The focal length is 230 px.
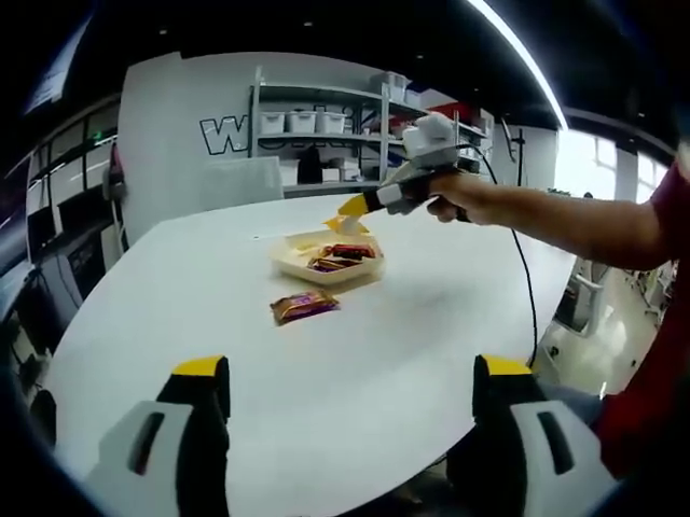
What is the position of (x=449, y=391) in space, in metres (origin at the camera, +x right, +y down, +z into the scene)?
(0.095, 0.130, 0.182)

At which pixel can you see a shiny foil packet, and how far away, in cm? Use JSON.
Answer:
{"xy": [302, 306], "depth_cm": 28.6}

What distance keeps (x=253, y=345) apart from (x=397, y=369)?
16.5cm

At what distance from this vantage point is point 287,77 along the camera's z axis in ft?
6.53

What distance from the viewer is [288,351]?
9.21 inches

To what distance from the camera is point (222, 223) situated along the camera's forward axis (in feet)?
2.41

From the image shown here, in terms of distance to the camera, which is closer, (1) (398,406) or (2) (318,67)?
(1) (398,406)

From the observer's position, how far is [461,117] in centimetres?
338.0

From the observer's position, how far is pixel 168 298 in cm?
29.9

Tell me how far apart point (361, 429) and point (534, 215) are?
30.0 centimetres

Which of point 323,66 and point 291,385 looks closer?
point 291,385

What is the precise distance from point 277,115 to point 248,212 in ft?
5.08

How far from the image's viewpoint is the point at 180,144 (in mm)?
1704

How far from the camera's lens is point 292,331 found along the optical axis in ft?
0.87

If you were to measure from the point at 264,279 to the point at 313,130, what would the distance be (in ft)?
7.13

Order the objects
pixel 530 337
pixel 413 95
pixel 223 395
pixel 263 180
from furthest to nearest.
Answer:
pixel 413 95, pixel 263 180, pixel 530 337, pixel 223 395

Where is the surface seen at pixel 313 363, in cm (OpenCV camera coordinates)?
(-4.2, 11.0, 22.1)

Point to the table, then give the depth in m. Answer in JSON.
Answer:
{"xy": [323, 355], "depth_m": 0.231}

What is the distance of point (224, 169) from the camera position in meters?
1.02
